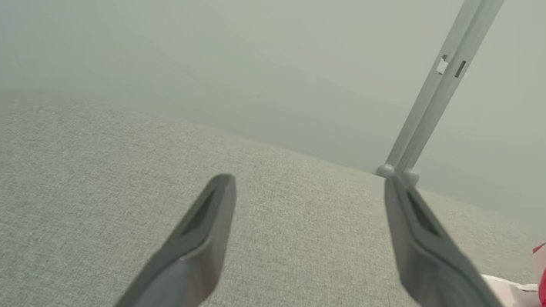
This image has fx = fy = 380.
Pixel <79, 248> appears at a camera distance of 25 cm.
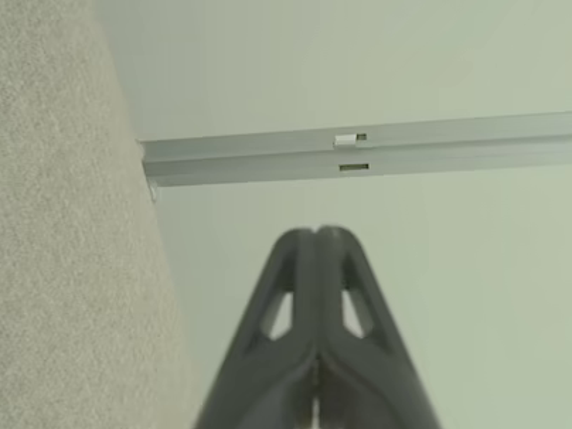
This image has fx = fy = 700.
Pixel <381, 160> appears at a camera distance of 77 cm.
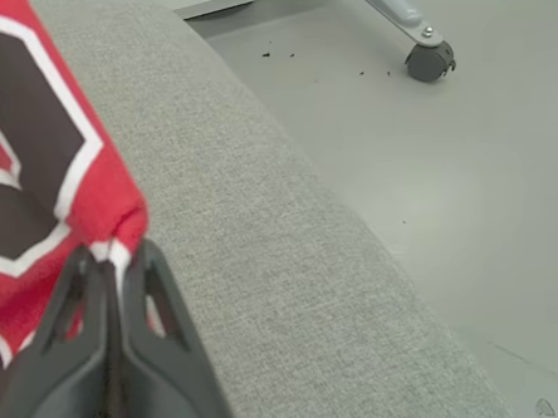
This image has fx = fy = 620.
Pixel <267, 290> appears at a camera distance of 26 cm.
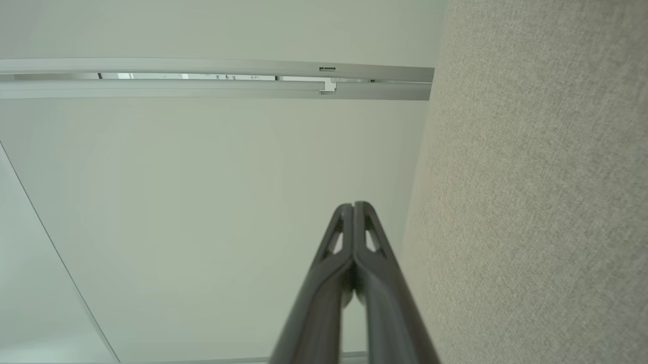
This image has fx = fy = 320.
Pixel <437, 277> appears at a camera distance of 32 cm.
